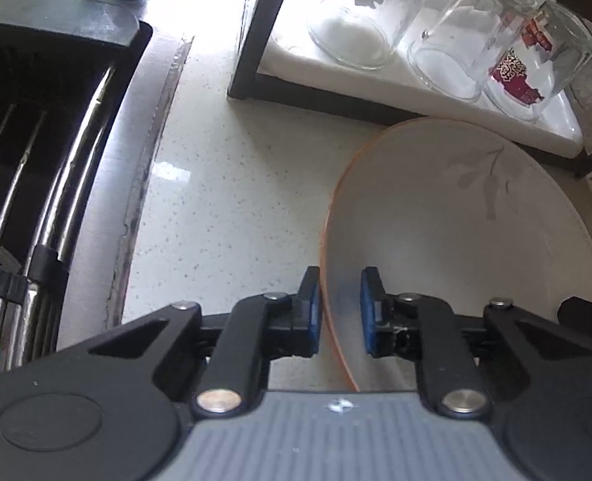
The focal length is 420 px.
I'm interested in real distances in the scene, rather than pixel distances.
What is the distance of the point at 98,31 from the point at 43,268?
0.14m

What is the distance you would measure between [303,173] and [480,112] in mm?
126

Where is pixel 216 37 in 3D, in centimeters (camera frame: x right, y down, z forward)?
(-5.0, -11.7, 22.3)

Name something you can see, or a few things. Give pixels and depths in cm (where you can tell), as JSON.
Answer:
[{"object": "glass rack", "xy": [399, 92]}, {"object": "plate", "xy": [460, 232], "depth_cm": 21.0}, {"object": "counter", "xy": [233, 198], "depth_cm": 19.0}]

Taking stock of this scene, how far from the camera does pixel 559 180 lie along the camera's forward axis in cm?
28.2

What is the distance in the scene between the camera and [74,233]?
163mm

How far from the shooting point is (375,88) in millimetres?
220

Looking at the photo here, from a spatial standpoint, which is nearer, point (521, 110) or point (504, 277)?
point (504, 277)

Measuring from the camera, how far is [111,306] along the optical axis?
0.15 m

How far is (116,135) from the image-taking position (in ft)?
0.60

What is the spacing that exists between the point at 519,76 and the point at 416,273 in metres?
0.18

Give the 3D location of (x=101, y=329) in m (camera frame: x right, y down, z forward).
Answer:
(-0.077, 0.037, 0.151)

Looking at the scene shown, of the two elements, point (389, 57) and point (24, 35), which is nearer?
point (24, 35)

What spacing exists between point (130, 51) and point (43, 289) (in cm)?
13.3

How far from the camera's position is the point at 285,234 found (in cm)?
19.2

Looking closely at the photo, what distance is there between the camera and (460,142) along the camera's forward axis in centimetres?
20.5

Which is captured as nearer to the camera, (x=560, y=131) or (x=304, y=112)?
(x=304, y=112)

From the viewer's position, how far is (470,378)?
6.6 centimetres
